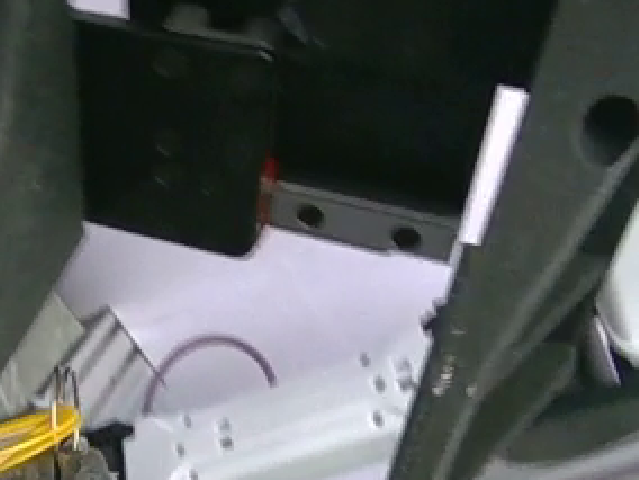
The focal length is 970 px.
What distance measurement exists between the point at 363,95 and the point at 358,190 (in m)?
0.021

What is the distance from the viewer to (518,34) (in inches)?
6.83

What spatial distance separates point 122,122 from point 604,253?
0.303 ft

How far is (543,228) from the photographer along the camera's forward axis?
146 millimetres

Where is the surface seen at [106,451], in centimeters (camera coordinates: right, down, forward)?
(-12.6, 12.6, 56.2)

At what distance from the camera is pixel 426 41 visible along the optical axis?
7.03 inches

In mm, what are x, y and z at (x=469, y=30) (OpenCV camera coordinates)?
(23, -34, 175)

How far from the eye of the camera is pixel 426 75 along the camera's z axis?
18.4 cm

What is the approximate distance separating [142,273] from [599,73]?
2.453 feet

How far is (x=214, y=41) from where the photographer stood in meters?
0.182

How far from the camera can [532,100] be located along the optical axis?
0.146 m

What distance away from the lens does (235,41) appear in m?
0.183

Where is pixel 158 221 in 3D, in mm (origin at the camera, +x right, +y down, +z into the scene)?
(-35, -4, 210)

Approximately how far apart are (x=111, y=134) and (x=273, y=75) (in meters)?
0.038

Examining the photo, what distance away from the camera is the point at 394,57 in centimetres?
18.3

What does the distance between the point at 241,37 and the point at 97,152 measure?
0.132ft

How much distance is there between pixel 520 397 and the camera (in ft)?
0.602

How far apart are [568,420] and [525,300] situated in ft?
1.101
